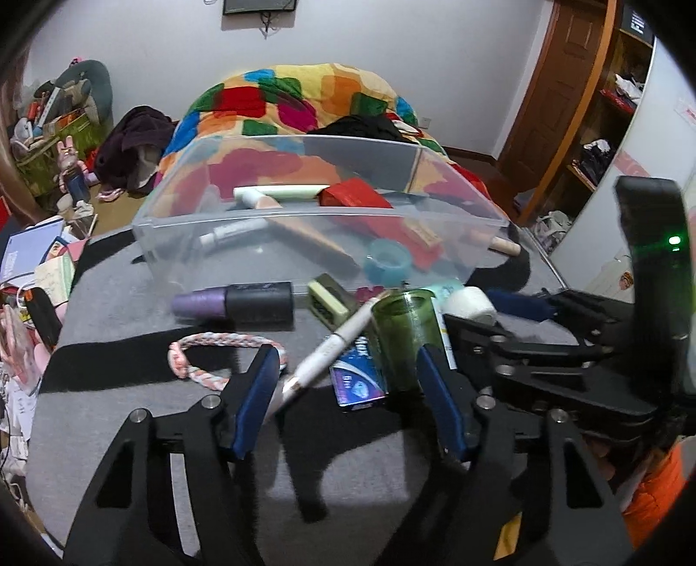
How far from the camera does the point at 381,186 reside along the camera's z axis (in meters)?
0.305

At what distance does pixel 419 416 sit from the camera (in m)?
0.139

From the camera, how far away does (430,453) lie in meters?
0.123

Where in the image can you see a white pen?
(331, 353)

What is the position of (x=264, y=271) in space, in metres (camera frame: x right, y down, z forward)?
(-0.054, -0.006, 0.166)

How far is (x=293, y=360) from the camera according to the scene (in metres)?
0.156

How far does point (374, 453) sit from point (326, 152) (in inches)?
10.65

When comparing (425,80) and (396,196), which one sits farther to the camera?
(425,80)

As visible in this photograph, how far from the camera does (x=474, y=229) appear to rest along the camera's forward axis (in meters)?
0.174

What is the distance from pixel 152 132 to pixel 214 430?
0.919 metres

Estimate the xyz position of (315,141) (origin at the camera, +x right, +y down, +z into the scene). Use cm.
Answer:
(-3.4, -14.5, 25.0)

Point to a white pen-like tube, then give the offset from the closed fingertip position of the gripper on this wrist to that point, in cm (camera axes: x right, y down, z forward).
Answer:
(231, 233), offset (-6.6, -6.1, 0.9)

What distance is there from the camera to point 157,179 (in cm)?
54.2

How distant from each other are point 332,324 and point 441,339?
70 millimetres

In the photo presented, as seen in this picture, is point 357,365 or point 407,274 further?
point 407,274

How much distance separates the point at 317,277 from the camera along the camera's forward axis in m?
0.175

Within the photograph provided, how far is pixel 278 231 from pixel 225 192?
0.170 metres

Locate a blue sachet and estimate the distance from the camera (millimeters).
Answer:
(357, 375), 146 millimeters

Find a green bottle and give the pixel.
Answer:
(405, 335)

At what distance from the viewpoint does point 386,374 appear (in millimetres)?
141

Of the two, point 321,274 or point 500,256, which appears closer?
point 321,274

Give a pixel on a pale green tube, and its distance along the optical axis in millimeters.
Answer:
(279, 192), 269 millimeters
